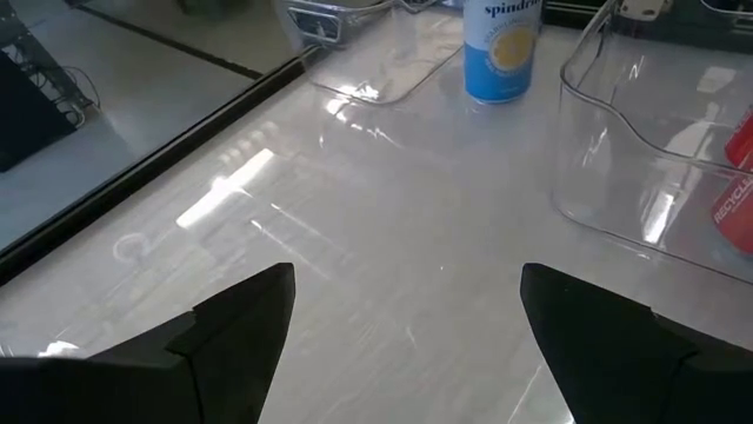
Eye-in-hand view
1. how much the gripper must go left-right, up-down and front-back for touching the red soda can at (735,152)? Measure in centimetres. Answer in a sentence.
That's 24.6 cm to the right, 0.5 cm up and 17.5 cm forward.
